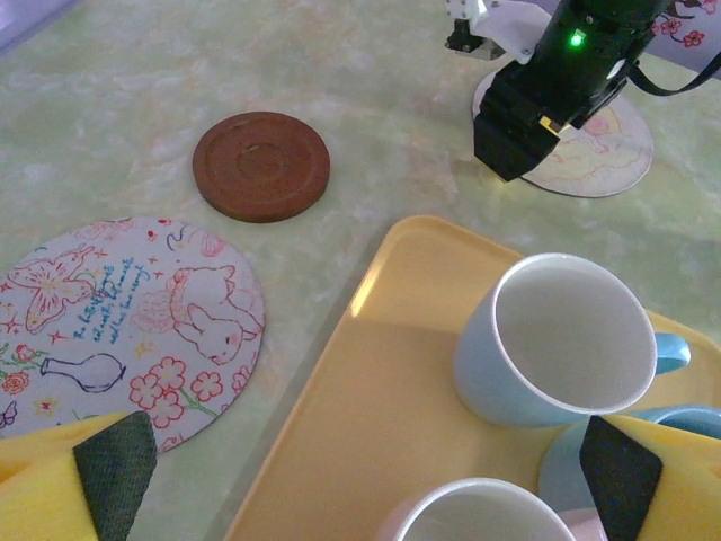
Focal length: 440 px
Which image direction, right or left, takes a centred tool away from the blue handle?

Left

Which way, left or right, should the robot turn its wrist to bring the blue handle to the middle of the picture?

Right

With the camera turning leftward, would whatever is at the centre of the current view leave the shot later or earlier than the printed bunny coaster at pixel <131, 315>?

Earlier

